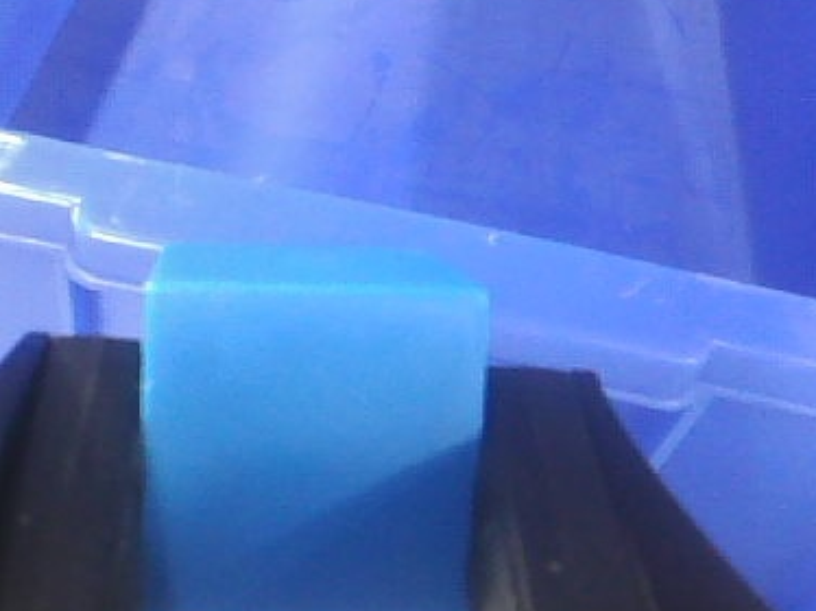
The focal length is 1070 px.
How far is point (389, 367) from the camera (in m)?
0.102
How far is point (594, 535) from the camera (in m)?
0.086
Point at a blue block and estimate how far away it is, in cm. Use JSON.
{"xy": [308, 376], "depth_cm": 10.2}
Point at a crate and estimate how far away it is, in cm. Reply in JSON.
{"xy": [620, 18], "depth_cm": 54.2}
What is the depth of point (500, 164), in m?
0.464
